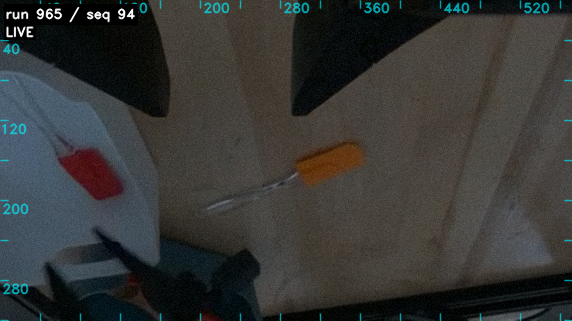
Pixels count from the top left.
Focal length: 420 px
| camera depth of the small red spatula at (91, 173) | 34.1 centimeters |
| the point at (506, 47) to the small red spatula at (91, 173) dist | 33.6 centimeters |
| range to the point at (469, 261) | 55.8 centimeters |
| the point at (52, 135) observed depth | 31.8 centimeters |
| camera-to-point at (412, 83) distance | 32.7 centimeters |
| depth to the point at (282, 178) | 39.2 centimeters |
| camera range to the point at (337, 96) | 32.8 centimeters |
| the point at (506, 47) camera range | 31.3 centimeters |
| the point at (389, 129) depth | 36.1 centimeters |
